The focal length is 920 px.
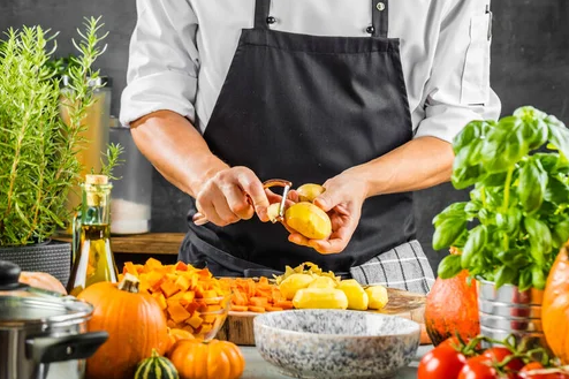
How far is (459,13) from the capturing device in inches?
93.3

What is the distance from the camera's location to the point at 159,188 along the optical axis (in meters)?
3.83

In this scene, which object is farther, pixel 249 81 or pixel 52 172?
pixel 249 81

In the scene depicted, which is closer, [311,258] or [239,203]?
[239,203]

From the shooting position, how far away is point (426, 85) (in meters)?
2.40

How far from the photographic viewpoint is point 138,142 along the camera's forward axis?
2327 millimetres

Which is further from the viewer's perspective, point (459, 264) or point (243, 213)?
point (243, 213)

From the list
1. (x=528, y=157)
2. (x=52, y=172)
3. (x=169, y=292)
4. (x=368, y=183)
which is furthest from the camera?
(x=368, y=183)

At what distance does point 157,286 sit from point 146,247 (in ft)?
6.58

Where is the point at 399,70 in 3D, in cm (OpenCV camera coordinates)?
(29, -30, 232)

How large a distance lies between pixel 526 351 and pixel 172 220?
109 inches

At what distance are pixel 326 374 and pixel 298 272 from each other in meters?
0.58

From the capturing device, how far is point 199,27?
7.70 feet

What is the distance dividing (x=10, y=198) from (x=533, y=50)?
264cm

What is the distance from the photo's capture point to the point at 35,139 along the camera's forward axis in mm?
1637

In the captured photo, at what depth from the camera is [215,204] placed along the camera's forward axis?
6.37ft

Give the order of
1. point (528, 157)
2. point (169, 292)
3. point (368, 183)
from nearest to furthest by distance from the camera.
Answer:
point (528, 157), point (169, 292), point (368, 183)

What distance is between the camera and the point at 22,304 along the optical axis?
108cm

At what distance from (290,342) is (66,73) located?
233cm

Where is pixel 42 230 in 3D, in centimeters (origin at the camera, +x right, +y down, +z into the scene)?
(-44, 7, 166)

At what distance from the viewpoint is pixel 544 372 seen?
1052 mm

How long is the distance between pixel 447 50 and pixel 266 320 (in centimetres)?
122

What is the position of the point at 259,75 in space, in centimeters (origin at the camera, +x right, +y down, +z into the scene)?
(-6, -28, 230)
